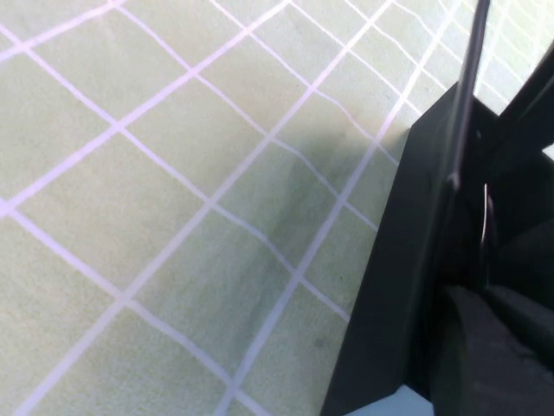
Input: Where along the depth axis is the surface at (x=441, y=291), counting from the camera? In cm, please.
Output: 10.8 centimeters
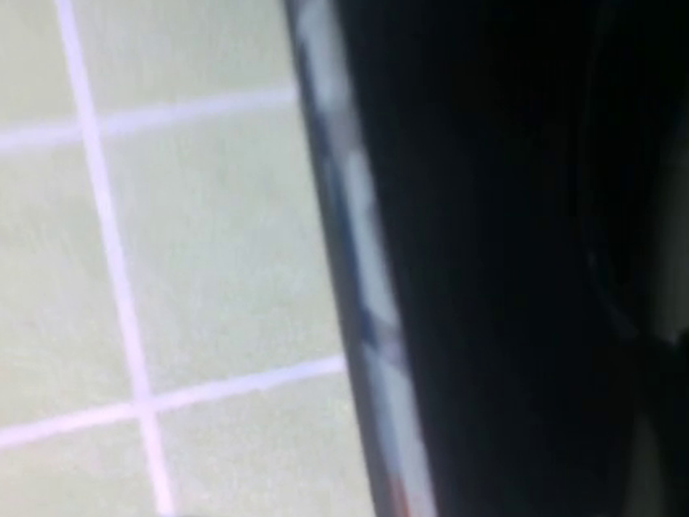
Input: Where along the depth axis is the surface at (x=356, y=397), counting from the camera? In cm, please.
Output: 17.7 centimeters
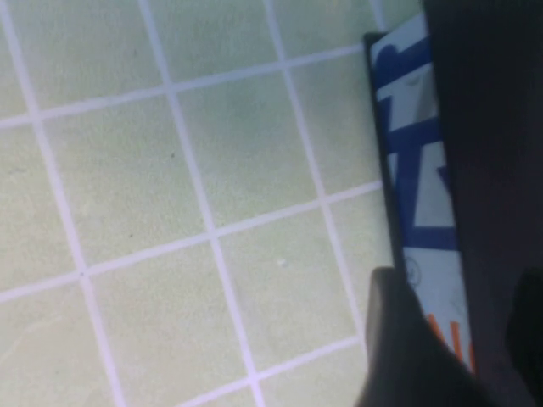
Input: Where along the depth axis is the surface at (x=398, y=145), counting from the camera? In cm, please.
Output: 16.9 centimeters
